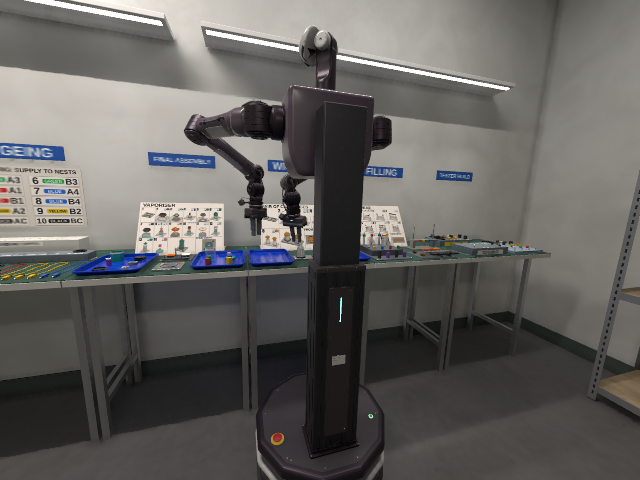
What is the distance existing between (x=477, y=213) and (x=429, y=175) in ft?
1.898

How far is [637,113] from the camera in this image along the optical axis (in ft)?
5.351

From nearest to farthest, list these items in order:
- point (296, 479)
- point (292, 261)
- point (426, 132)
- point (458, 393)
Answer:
point (296, 479)
point (292, 261)
point (458, 393)
point (426, 132)

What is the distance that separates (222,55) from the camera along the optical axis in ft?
4.719

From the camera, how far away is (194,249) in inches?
54.91

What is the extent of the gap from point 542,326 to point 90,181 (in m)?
3.323

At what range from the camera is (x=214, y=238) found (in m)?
1.443

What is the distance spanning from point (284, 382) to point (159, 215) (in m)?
1.079

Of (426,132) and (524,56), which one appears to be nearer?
(426,132)

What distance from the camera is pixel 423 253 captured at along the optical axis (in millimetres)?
1492

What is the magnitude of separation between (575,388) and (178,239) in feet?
8.238

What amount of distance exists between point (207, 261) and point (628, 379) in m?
2.475

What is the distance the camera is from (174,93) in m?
1.405

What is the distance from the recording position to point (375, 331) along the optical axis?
2.046 meters

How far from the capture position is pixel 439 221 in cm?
205.0

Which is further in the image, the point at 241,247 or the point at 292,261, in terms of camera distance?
the point at 241,247

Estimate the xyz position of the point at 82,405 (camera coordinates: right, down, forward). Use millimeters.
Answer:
(-1257, 876, 1380)

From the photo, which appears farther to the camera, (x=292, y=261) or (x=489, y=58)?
(x=489, y=58)

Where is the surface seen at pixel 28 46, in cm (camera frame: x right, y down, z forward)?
(-135.4, -89.9, 121.1)

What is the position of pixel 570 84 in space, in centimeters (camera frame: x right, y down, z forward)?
(187.8, -116.6, 195.6)

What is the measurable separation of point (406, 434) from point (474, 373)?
29.66 inches

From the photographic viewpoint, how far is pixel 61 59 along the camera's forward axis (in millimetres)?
1252

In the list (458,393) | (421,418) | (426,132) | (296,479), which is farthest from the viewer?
(426,132)
